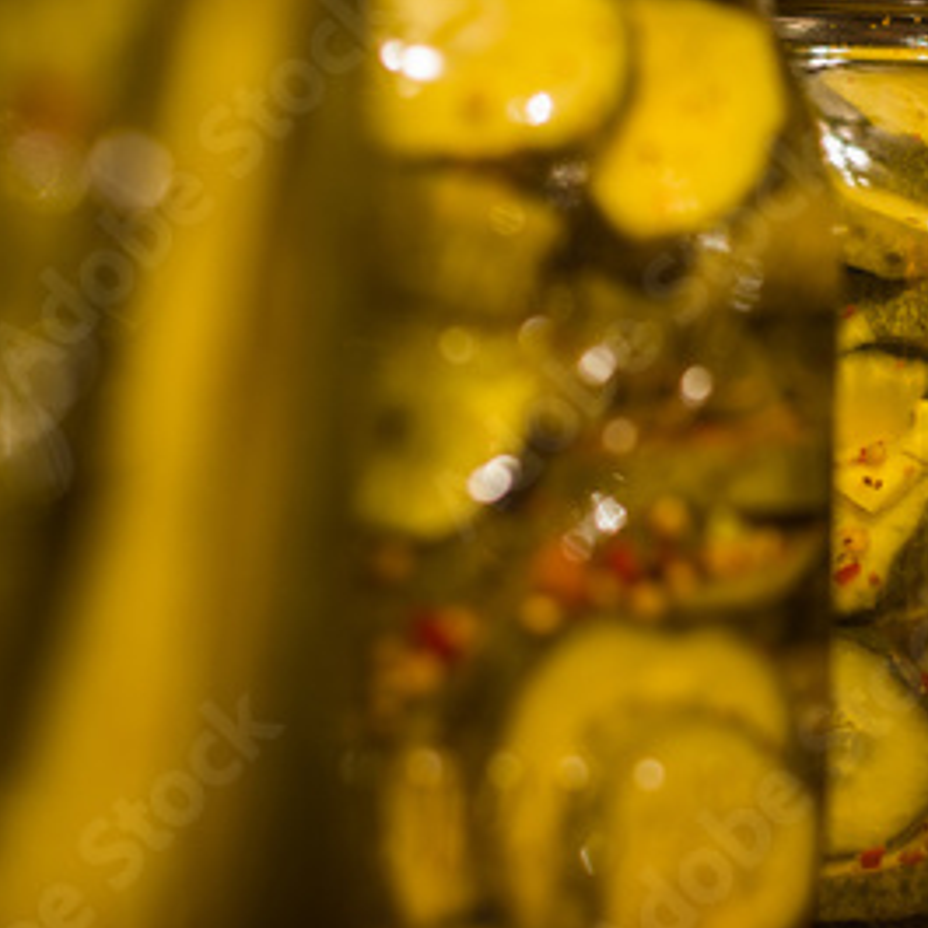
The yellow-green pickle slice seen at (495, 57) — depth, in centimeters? That's 45.7 centimeters.
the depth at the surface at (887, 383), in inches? It's roughly 20.2 inches from the lens.
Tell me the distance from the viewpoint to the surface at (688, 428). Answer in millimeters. About 465 millimeters from the camera.
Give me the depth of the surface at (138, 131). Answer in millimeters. Close to 387 millimeters.
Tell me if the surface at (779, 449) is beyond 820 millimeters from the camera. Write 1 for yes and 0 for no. 0
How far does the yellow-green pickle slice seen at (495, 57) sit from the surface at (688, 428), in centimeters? It comes to 5.8 centimeters.
